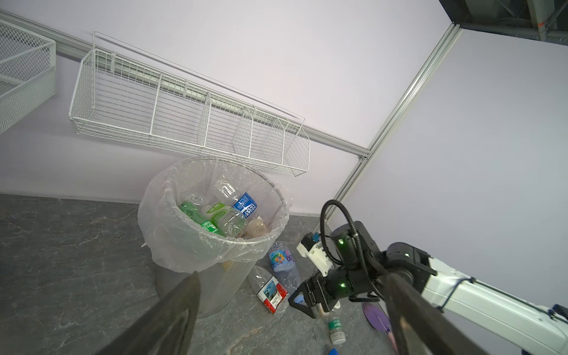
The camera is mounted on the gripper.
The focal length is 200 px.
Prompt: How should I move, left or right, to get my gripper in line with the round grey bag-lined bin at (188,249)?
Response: left

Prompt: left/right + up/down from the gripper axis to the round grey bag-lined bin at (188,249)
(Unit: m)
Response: 0.158 left and 0.157 down

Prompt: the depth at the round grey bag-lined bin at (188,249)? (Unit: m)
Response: 0.321

